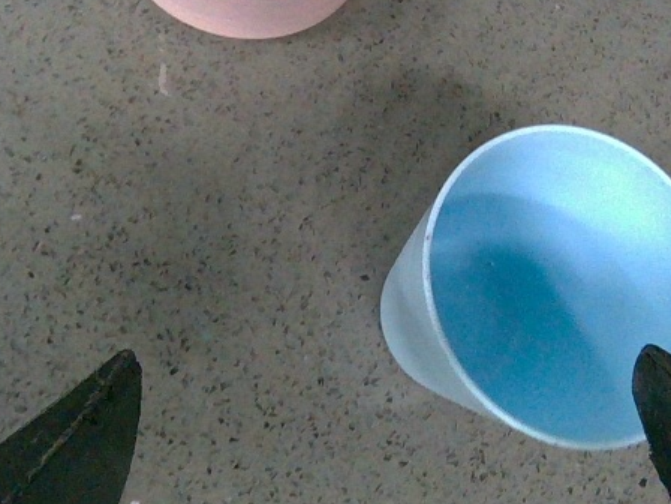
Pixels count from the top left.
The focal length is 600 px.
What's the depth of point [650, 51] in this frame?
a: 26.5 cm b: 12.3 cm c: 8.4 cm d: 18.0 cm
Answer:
a
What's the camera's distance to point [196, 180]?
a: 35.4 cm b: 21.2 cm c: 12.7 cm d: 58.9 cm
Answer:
b
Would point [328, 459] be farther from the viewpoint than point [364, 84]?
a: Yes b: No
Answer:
b
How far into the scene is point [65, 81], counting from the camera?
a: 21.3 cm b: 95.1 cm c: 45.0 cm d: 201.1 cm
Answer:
a
